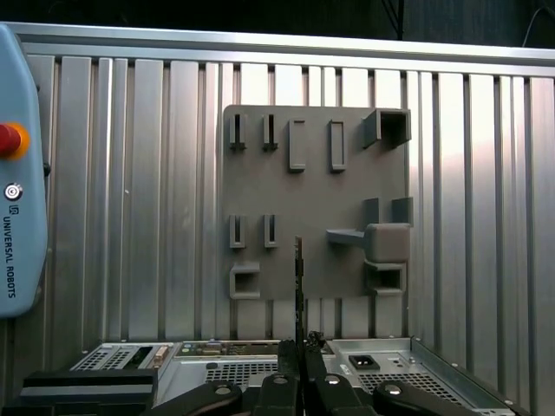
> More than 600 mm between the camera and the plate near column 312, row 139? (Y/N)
N
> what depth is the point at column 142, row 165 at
The photo places the point at column 142, row 165 at a depth of 379 mm.
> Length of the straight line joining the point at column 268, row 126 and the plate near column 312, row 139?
Taking depth into account, the point at column 268, row 126 and the plate near column 312, row 139 are 55 mm apart.
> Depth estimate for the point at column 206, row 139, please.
The depth of the point at column 206, row 139 is 385 mm.
